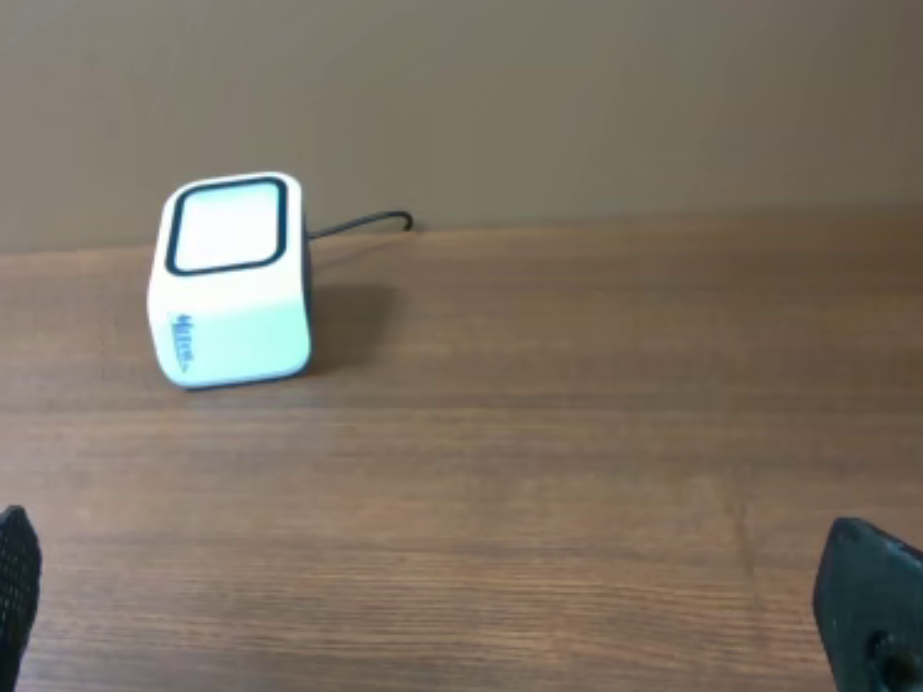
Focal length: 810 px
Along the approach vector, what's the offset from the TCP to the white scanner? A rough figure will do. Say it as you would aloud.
Three hundred thirty-five millimetres.

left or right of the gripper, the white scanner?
Left.

